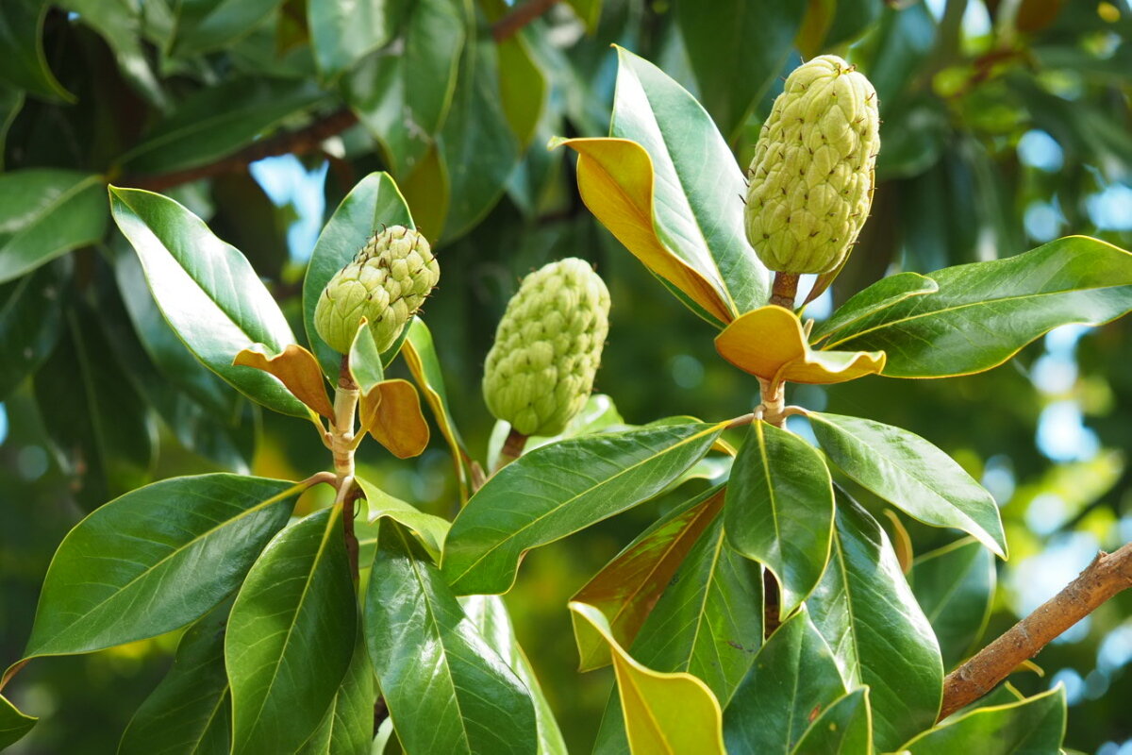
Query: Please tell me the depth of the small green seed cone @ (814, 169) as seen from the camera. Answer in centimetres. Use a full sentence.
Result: Measured from the camera, the small green seed cone @ (814, 169) is 76.0 cm away.
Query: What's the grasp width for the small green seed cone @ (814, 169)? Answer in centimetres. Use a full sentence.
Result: The small green seed cone @ (814, 169) measures 5.4 cm across.
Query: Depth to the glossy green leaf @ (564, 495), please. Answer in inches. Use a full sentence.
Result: The camera sees the glossy green leaf @ (564, 495) at a depth of 30.5 in.
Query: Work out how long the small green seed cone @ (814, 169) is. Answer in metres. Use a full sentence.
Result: At full length, the small green seed cone @ (814, 169) measures close to 0.097 m.
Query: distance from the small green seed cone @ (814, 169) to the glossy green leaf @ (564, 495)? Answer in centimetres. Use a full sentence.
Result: The distance separating the small green seed cone @ (814, 169) and the glossy green leaf @ (564, 495) is roughly 18.4 cm.
